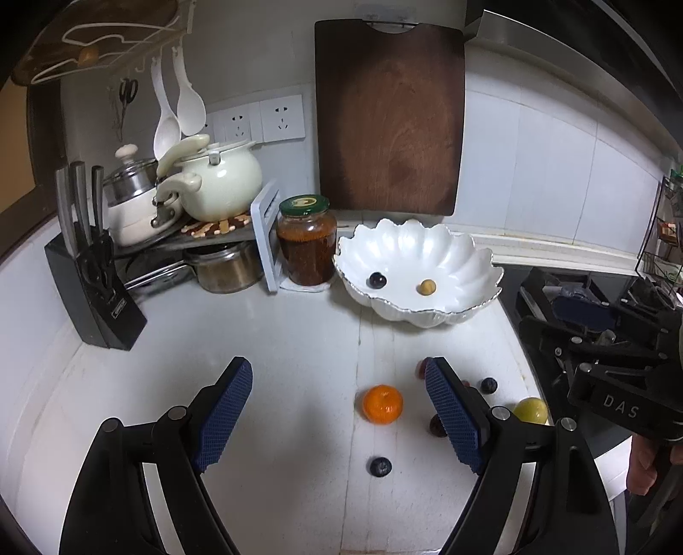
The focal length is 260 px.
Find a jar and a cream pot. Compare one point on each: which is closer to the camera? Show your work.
Jar: pixel (306, 241), depth ~ 40.7 cm
Cream pot: pixel (222, 184), depth ~ 36.5 cm
Depths: 36.5 < 40.7
Closer: cream pot
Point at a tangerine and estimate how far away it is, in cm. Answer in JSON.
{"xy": [383, 404], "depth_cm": 25.3}
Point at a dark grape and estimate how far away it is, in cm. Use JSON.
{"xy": [377, 280], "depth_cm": 43.3}
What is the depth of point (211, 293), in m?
0.474
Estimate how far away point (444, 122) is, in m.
0.374
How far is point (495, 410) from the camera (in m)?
0.071
